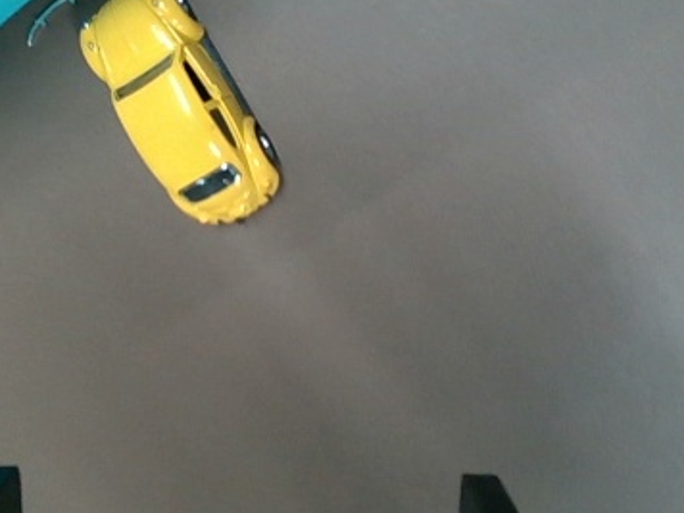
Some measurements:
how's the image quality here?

a bit soft and grainy

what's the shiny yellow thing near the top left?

a toy car

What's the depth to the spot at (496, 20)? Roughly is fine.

About 30 cm.

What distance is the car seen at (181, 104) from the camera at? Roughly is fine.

About 29 cm from the camera.

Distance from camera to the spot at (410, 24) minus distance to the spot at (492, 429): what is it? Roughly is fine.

Close to -5 cm.

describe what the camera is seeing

A yellow toy car sits on a plain gray surface at the upper left, with part of a blue object in the corner and dark gripper tips at the bottom edge.

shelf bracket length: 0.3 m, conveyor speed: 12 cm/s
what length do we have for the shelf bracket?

The shelf bracket is 0.3 m long.

